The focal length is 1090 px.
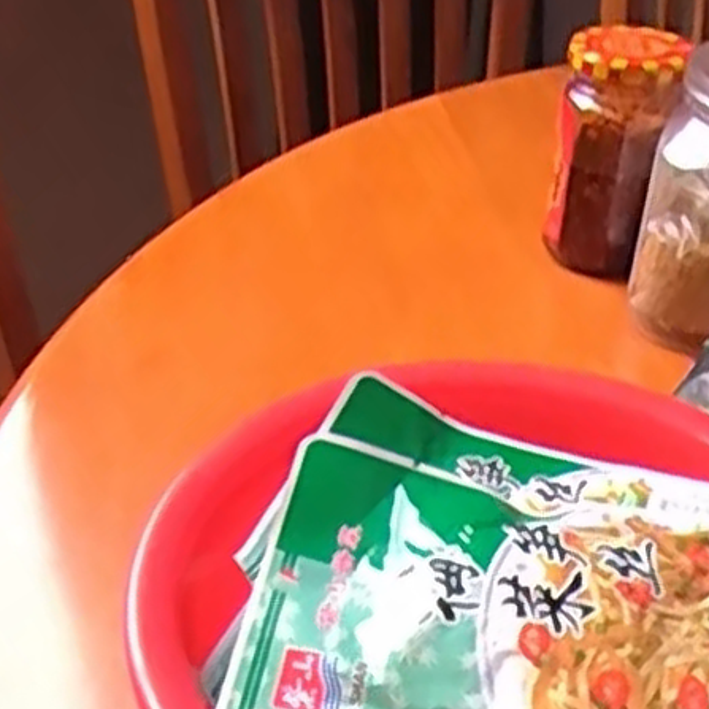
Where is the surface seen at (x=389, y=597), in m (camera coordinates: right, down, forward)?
(0.011, 0.074, 0.327)

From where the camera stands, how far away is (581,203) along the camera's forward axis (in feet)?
2.04

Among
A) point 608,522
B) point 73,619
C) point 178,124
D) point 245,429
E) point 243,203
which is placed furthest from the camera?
point 178,124

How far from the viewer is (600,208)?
619mm

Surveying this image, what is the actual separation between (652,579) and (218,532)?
5.70 inches

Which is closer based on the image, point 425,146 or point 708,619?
point 708,619

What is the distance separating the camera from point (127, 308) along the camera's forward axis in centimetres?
59.3

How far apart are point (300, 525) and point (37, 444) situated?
0.23 m

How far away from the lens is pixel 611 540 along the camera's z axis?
343mm

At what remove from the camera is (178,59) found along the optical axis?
103.0 centimetres

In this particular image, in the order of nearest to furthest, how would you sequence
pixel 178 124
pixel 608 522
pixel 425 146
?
pixel 608 522 < pixel 425 146 < pixel 178 124

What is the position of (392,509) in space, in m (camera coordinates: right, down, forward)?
(0.012, 0.051, 0.352)

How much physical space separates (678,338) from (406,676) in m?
0.33

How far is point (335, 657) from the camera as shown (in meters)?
0.31

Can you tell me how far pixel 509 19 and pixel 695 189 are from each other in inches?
27.01

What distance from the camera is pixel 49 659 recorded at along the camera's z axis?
0.57 metres

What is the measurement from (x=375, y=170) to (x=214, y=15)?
38.8 cm

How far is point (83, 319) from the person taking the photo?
60.8 centimetres

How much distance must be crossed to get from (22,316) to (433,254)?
0.36 meters

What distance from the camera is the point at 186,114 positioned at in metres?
1.06

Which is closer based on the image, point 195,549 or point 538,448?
point 195,549

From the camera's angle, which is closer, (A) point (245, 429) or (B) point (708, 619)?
(B) point (708, 619)

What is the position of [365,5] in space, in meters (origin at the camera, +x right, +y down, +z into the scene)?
(0.010, -0.346, 1.125)
